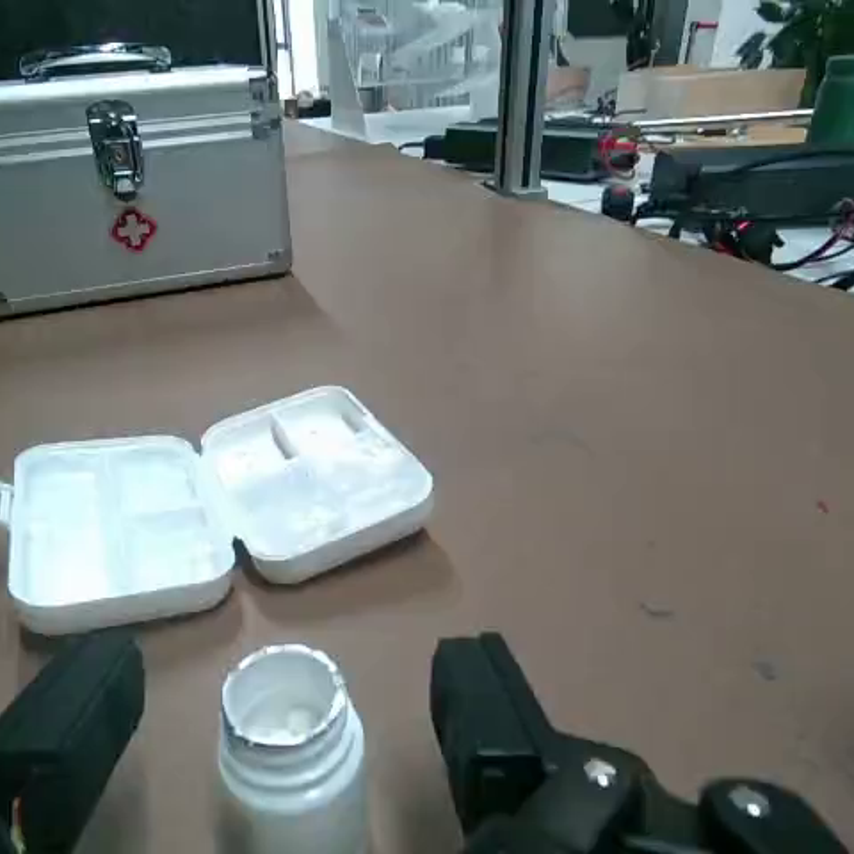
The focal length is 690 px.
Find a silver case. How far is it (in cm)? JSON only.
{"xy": [112, 178], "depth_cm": 49.1}
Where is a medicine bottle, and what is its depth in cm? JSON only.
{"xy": [287, 764], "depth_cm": 13.6}
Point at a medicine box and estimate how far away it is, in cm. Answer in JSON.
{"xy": [212, 507], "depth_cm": 27.4}
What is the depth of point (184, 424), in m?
0.364
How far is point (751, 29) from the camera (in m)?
3.689
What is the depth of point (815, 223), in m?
0.638
